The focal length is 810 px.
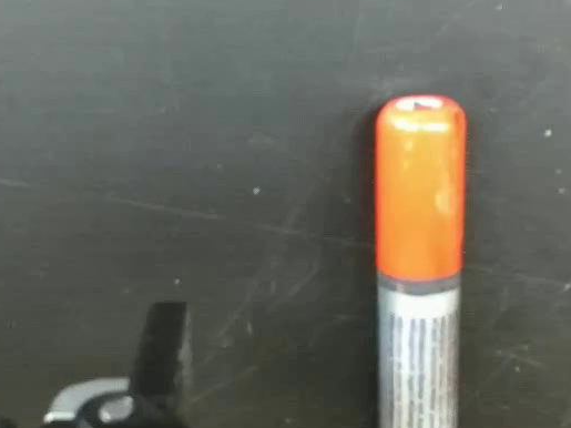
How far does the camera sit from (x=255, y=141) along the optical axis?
0.176m

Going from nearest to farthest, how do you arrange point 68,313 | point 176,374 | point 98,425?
point 98,425 < point 176,374 < point 68,313

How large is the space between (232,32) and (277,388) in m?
0.086

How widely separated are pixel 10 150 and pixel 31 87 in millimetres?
15

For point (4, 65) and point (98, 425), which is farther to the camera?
point (4, 65)

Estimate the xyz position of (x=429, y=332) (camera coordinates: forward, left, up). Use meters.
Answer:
(0.177, -0.031, -0.026)

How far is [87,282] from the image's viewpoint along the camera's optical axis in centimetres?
18.5

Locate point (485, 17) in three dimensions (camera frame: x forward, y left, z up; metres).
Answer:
(0.171, -0.041, 0.041)

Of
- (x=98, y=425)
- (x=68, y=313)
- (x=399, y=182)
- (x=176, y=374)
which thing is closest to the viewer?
(x=98, y=425)

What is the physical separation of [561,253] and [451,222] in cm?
3.8

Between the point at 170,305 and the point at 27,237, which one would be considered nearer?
the point at 170,305

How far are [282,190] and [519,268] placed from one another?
0.059m

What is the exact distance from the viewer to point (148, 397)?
0.402ft

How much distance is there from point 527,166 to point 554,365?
0.172 ft

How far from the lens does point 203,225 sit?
18.2cm

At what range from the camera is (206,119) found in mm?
174

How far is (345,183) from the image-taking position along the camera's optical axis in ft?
0.595

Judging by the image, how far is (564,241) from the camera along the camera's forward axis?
0.190 metres

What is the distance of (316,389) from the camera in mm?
199

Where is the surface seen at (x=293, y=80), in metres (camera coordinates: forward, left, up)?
(0.172, -0.001, 0.028)

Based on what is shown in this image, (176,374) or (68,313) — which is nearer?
(176,374)

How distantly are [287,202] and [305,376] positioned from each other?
4.5 centimetres

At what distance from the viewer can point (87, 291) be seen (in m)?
0.185
